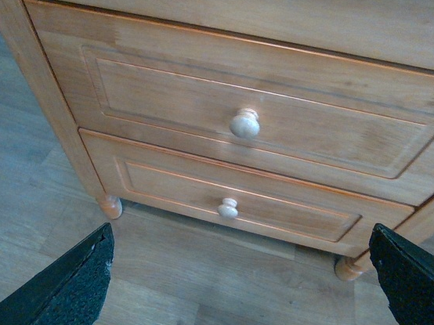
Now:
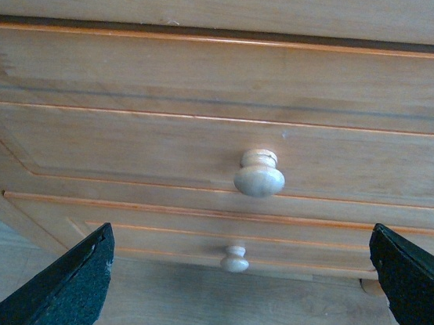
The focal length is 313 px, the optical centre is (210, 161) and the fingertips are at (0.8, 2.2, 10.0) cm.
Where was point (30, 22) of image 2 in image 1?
[137, 17]
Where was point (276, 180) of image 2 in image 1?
[254, 125]
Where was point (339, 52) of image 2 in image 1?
[286, 49]
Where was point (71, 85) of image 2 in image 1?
[147, 53]
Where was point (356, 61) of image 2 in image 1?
[295, 55]
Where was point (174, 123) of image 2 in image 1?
[199, 84]
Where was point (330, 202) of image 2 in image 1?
[295, 160]
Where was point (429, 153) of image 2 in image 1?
[348, 122]
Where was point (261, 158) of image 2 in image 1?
[247, 113]
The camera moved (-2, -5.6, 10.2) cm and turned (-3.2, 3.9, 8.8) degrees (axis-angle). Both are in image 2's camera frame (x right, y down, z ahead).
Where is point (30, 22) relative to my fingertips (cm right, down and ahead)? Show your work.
In image 1: (137, 17)
Lens distortion: small
Corrected for the turn = (137, 17) rotated by (3.2, -3.9, -8.8) degrees = (88, 7)
Parallax in x = 88 - 30 = 58 px
Pixels from centre = 88 - 210 = -122 px
Depth = (focal length * move right - pixels from centre * move ahead) / parallax = (313 * (-2) - (-122) * 10.2) / 58 = (-626 - (-1244.4)) / 58 = 618.4 / 58 = 10.7 cm
Right of the camera = (x - centre x) * depth / focal length = (30 - 210) * 10.7 / 313 = -6.2 cm
Down from the camera = (y - centre y) * depth / focal length = (22 - 161) * 10.7 / 313 = -4.8 cm
From the fingertips = (right, down, depth) - fingertips = (-6.2, -4.8, 10.7) - (0.8, 2.2, 10.0) = (-7.0, -7.0, 0.7) cm
Would the fingertips close on that exact spot? no
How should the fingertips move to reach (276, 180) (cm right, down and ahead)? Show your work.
In image 1: (254, 125)
Lens distortion: small
Corrected for the turn = (254, 125) rotated by (3.2, -3.9, -8.8) degrees = (225, 103)
Parallax in y = 103 - 180 = -77 px
Pixels from centre = 103 - 161 = -58 px
Depth = (focal length * move down - pixels from centre * move ahead) / parallax = (313 * (-5.6) - (-58) * 10.2) / (-77) = (-1752.8 - (-591.6)) / (-77) = -1161.2 / (-77) = 15.1 cm
Right of the camera = (x - centre x) * depth / focal length = (276 - 210) * 15.1 / 313 = 3.2 cm
Down from the camera = (y - centre y) * depth / focal length = (180 - 161) * 15.1 / 313 = 0.9 cm
From the fingertips = (right, down, depth) - fingertips = (3.2, 0.9, 15.1) - (0.8, 2.2, 10.0) = (2.4, -1.3, 5.1) cm
Would the fingertips close on that exact spot? no
